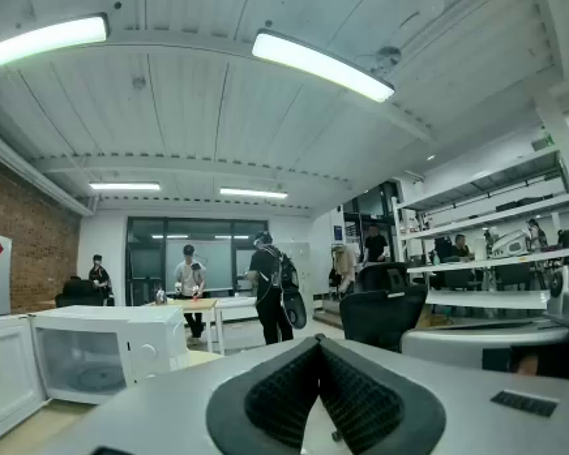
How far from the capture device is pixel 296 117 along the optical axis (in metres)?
2.32

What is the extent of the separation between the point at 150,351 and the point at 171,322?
4.21 inches

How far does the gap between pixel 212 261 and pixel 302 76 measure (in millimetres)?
4427

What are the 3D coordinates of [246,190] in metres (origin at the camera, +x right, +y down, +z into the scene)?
(-0.687, -0.650, 3.529)

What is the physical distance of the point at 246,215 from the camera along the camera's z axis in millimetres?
5301

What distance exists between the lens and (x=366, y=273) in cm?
93.6

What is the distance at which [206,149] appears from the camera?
9.357 feet

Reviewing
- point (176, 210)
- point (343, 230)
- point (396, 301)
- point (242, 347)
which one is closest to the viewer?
point (396, 301)

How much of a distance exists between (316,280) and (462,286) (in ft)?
12.07

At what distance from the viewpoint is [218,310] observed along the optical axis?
2411 mm

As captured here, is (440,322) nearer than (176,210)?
Yes

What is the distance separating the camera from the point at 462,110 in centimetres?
175.9

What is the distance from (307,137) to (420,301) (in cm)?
252.6

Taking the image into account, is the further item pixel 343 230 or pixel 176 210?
pixel 343 230

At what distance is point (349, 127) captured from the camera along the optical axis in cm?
243.6

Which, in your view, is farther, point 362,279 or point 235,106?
point 235,106

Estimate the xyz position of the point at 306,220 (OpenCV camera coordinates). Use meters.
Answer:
(0.612, -0.193, 5.666)

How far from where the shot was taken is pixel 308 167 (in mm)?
3512

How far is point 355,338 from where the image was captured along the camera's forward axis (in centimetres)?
87.2

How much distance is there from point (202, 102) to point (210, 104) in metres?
0.09

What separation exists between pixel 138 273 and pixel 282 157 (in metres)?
4.21

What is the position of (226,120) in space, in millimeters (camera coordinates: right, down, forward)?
(-741, -1324, 2328)

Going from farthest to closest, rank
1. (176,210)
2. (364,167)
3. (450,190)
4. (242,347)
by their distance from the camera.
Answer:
(176,210) → (364,167) → (242,347) → (450,190)
